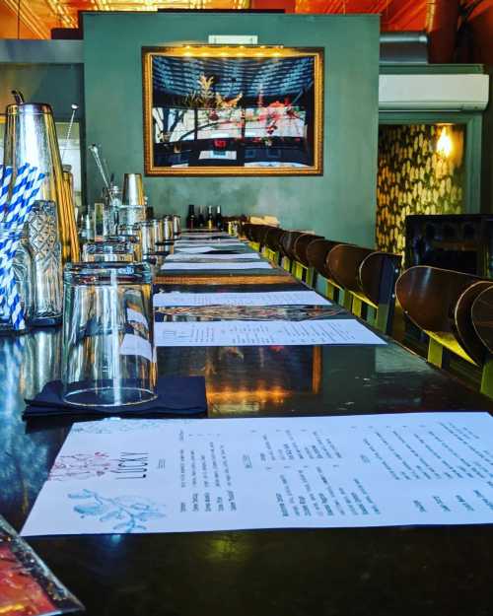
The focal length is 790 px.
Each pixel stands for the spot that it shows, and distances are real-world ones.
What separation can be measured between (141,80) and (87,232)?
3998 millimetres

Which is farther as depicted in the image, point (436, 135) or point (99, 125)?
point (436, 135)

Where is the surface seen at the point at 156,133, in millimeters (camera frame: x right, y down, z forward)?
(-766, -1482, 6730)

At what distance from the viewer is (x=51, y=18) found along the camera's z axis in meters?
12.0

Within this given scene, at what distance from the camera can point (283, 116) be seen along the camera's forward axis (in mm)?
6793

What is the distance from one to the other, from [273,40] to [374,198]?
1603 millimetres

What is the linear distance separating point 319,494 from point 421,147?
1065 cm

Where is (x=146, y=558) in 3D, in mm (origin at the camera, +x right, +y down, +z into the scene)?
(-51, 129, 408)

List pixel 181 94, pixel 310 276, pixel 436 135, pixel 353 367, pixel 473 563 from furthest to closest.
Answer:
pixel 436 135 > pixel 181 94 > pixel 310 276 > pixel 353 367 > pixel 473 563

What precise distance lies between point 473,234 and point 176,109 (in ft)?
9.65

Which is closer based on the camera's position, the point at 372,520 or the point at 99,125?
the point at 372,520

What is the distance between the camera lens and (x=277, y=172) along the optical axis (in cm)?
684

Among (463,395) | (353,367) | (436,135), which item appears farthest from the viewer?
(436,135)

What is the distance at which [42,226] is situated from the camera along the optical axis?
4.19ft

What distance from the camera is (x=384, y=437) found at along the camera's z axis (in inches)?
25.3

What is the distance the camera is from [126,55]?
6.65 m

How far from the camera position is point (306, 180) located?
22.6 feet

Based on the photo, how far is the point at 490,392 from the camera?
1100 millimetres

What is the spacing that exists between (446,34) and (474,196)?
5.54 feet

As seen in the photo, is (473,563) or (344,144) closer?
(473,563)

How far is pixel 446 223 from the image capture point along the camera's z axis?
495 cm

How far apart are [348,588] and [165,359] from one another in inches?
26.3

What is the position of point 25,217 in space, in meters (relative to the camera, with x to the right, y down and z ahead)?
(-0.32, -0.13, 1.13)
